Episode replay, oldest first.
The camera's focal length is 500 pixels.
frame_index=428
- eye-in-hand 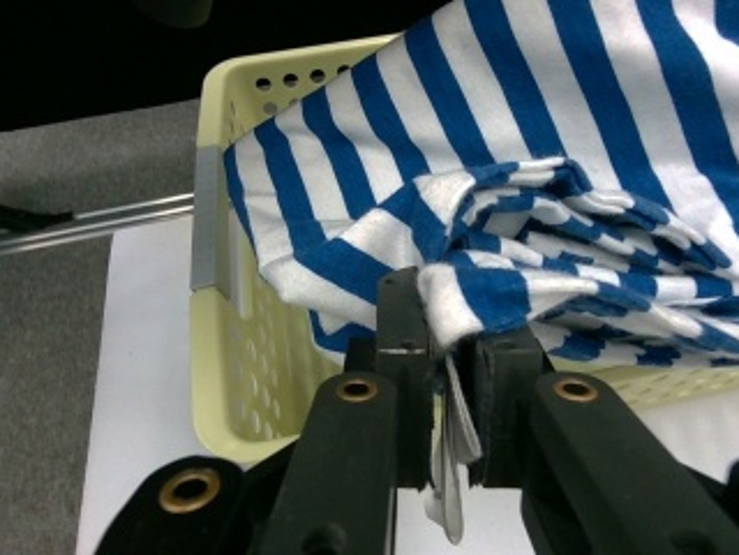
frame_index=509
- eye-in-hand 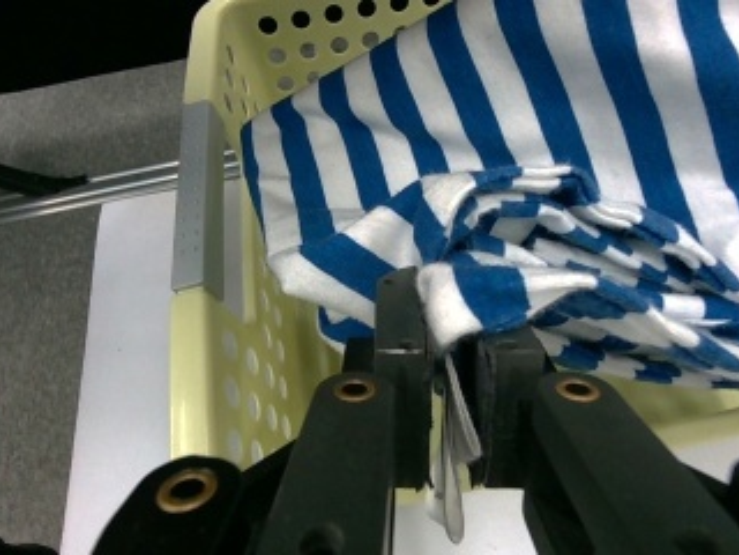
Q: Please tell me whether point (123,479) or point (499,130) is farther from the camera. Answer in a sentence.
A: Point (123,479) is farther.
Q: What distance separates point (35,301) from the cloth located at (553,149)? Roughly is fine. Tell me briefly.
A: Just about 1211 millimeters.
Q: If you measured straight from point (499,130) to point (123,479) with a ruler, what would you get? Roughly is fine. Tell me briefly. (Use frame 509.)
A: About 194 millimeters, straight-line.
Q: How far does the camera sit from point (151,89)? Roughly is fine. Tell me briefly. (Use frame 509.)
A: Looks like 1386 millimeters.
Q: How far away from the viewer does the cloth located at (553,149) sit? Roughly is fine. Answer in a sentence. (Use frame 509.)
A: Its depth is about 127 millimeters.
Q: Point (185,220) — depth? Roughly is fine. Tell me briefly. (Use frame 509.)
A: Depth: 159 millimeters.
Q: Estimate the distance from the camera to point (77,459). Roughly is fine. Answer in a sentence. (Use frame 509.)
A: I'd say 213 millimeters.
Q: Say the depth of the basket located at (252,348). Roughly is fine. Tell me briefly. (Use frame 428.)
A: Close to 212 millimeters.
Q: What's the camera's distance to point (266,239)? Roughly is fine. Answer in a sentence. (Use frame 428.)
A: Its depth is about 141 millimeters.
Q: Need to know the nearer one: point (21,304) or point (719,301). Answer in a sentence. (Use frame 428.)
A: Point (719,301) is in front.
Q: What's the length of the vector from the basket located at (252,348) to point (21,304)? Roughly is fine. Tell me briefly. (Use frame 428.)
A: Around 1165 millimeters, point to point.
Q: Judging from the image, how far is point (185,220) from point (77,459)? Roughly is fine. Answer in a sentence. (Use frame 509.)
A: It comes to 124 millimeters.
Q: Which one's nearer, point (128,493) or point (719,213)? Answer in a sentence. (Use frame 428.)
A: It looks like point (719,213) is nearer.
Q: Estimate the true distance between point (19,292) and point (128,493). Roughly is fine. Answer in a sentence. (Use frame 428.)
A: It comes to 1136 millimeters.
